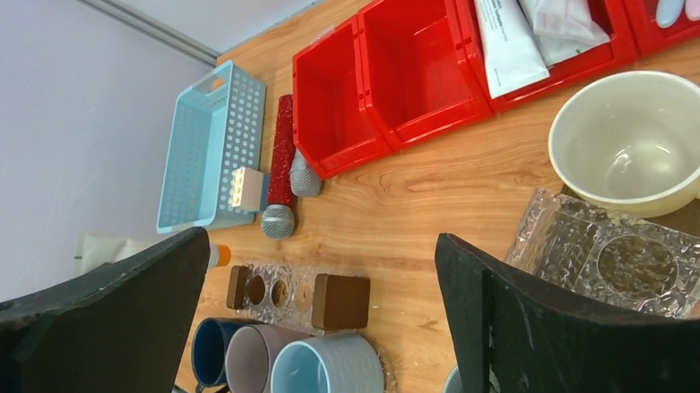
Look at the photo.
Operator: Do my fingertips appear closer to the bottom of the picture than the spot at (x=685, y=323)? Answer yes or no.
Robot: No
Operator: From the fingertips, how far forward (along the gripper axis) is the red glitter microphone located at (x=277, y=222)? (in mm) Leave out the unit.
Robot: 240
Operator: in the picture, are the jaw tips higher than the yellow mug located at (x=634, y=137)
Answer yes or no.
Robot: No
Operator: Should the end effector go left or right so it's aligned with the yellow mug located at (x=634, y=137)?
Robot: right
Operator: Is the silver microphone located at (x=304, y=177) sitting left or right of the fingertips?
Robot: left
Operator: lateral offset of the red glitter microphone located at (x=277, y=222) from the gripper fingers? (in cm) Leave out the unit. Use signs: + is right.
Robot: -8.0
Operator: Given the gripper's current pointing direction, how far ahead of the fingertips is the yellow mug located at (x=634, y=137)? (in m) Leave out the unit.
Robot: 0.129
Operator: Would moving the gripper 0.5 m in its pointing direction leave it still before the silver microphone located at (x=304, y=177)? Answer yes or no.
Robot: No
